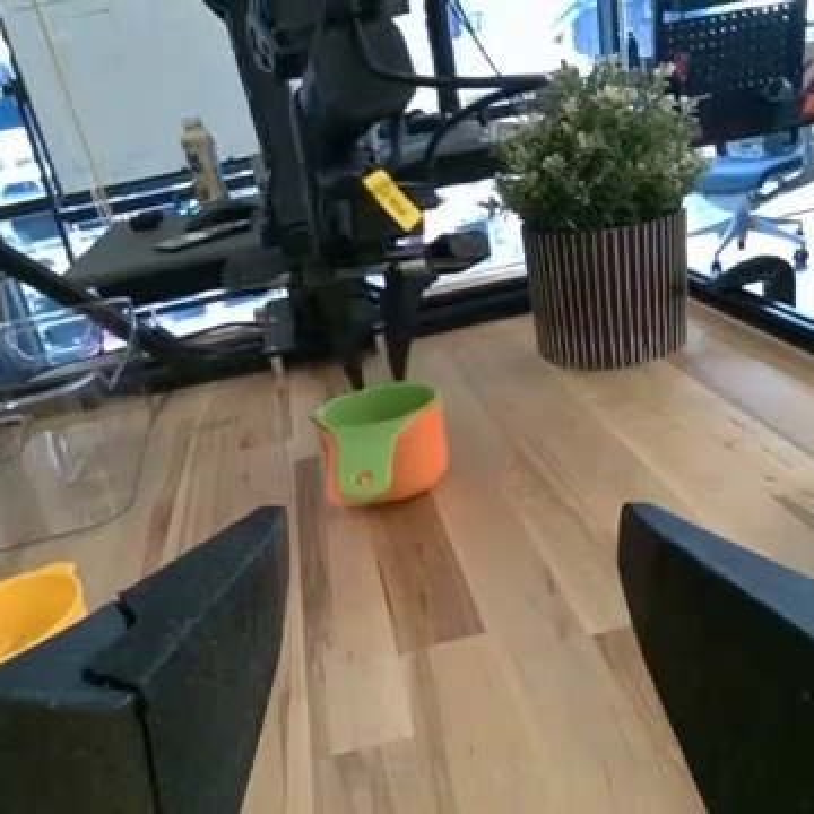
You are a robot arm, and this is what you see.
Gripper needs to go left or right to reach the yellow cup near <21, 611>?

left

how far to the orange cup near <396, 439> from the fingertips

around 32.3 centimeters

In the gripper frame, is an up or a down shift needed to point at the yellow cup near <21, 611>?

down

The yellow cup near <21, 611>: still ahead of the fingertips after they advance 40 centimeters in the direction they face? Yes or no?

no

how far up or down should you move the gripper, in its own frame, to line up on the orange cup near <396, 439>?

11.2 centimeters down

